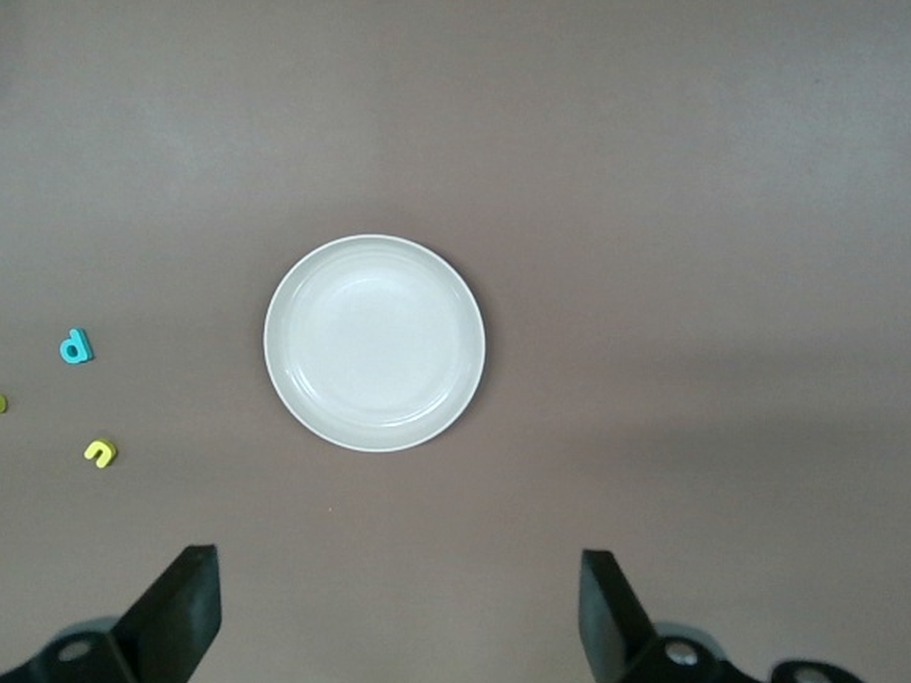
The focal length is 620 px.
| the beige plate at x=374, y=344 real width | 201 mm |
